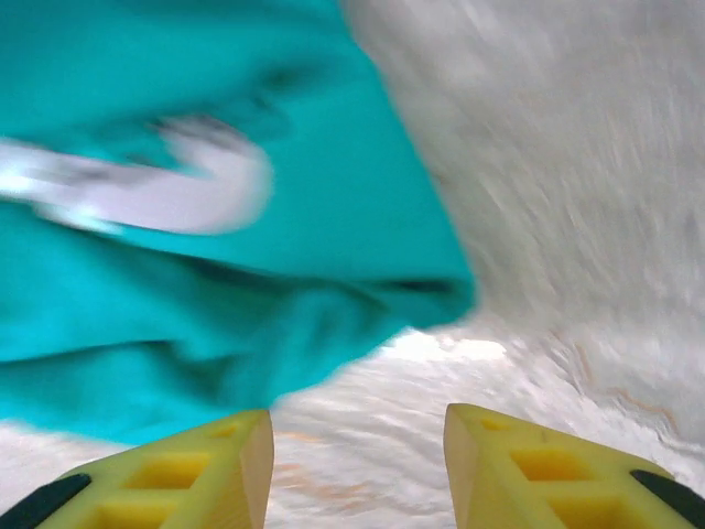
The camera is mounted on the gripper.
Does moving the small white tag at [240, 176] to the image centre require increasing its x-coordinate?
[A] yes
[B] no
Answer: A
Would a gripper starting at the left edge of the image have more or less risk of hitting the cloth at [143, 335] than one at the right edge?
[A] less
[B] more
Answer: B
Would turning the camera left reduce the error in centring the cloth at [143, 335]?
[A] no
[B] yes
Answer: B
